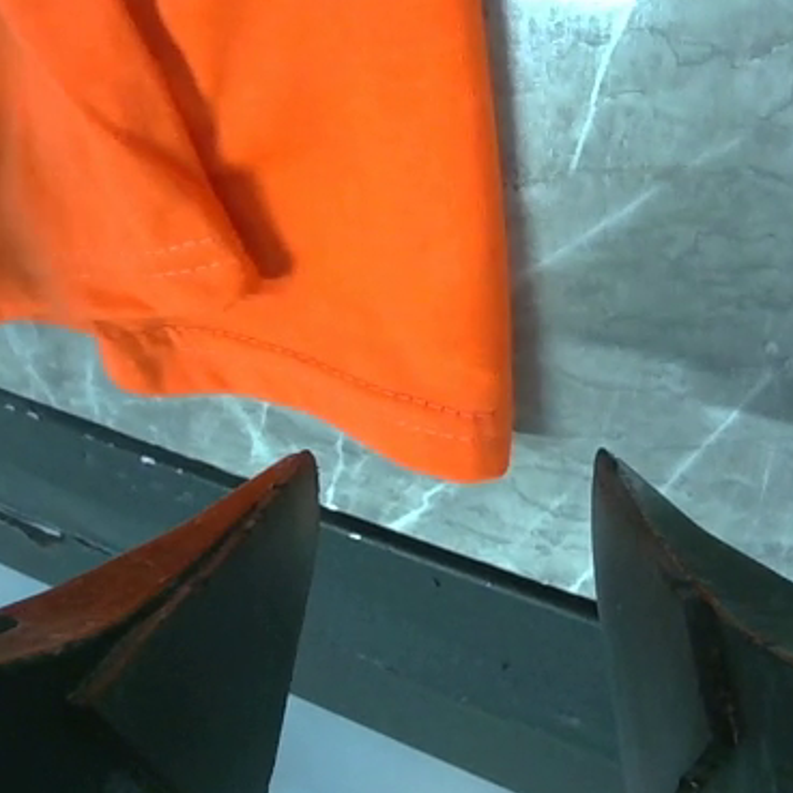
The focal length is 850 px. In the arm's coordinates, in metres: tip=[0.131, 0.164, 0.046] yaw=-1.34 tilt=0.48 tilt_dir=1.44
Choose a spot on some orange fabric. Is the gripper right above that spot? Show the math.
Orange fabric: at (151, 104)
Spot straight below the gripper: (520, 374)
Offset right in the picture: about -0.071 m
Offset up in the picture: about 0.048 m
Picture right, in the arm's axes = (cos(yaw), sin(yaw)) = (cos(-1.34), sin(-1.34)) = (0.229, -0.973)
Picture up, in the arm's axes = (-sin(yaw), cos(yaw)) = (0.973, 0.229)
Move = offset right * picture right + offset up * picture up = -0.071 * (0.229, -0.973) + 0.048 * (0.973, 0.229) = (0.030, 0.080) m
Target = tip + move = (0.131, 0.164) + (0.030, 0.080) = (0.161, 0.244) m
Distance to move = sqrt(0.030^2 + 0.080^2) = 0.085 m
Lined up (within 0.02 m)? 0.085 >= 0.02, so no
